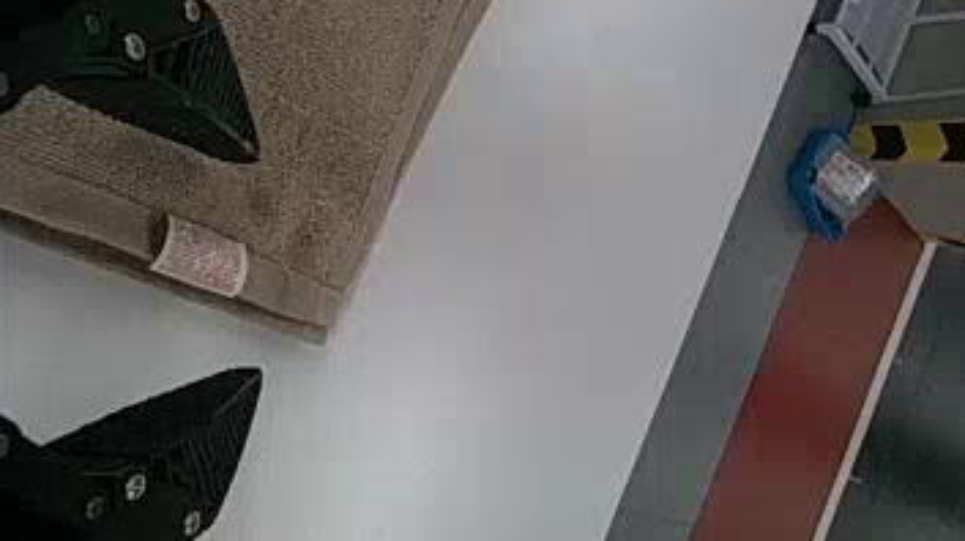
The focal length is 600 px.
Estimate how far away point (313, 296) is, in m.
0.21
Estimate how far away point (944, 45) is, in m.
1.80
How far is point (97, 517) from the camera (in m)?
0.11
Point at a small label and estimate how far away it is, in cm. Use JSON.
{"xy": [203, 258], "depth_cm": 18.9}
